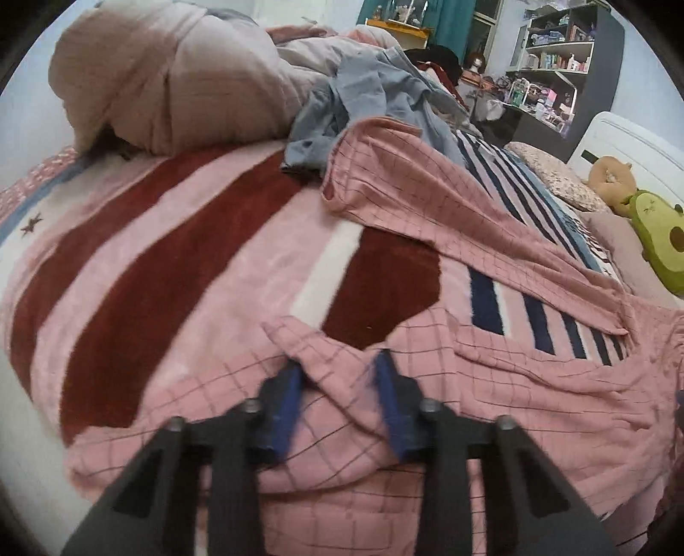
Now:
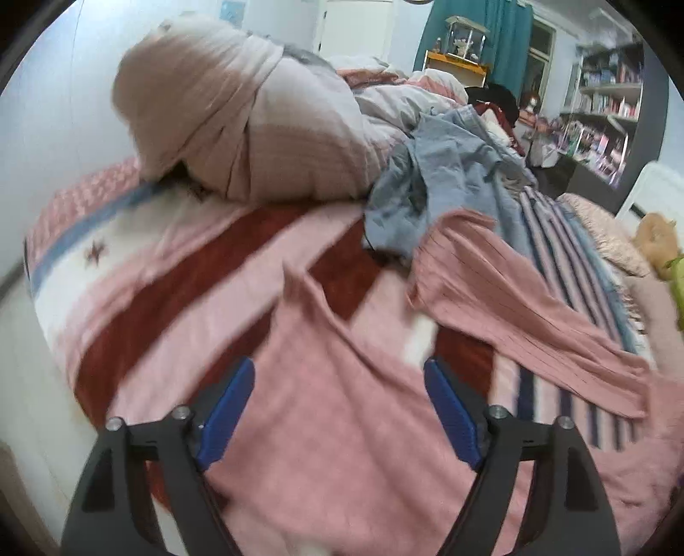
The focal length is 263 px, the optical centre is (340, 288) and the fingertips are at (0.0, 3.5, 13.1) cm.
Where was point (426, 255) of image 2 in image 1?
[342, 157]
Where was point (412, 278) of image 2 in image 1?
[327, 178]
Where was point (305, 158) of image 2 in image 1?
[222, 97]
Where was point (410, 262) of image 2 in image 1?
[326, 167]
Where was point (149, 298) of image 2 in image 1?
[73, 242]
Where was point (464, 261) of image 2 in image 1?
[389, 167]
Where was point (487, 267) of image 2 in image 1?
[415, 168]
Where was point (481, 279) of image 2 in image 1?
[410, 181]
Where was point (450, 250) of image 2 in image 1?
[371, 155]
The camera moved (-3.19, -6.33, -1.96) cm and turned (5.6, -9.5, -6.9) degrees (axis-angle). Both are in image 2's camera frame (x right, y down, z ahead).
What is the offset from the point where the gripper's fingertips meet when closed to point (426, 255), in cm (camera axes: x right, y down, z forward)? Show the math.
In image 1: (342, 157)
Lens distortion: too large to triangulate
Depth by eye ≈ 24.9 cm
Right of the camera ≈ 8.6 cm
Down from the camera ≈ -3.3 cm
Offset = (right, down, depth) − fingertips = (8.6, -3.3, 24.9) − (0.0, 3.5, 13.1) = (8.6, -6.8, 11.8) cm
Between the fingers? no
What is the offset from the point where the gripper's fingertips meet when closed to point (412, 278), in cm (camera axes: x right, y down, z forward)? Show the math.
In image 1: (327, 178)
Lens distortion: too large to triangulate
Depth by eye ≈ 24.3 cm
Right of the camera ≈ 6.9 cm
Down from the camera ≈ -0.9 cm
Offset = (right, down, depth) − fingertips = (6.9, -0.9, 24.3) − (0.0, 3.5, 13.1) = (6.9, -4.4, 11.2) cm
Between the fingers? no
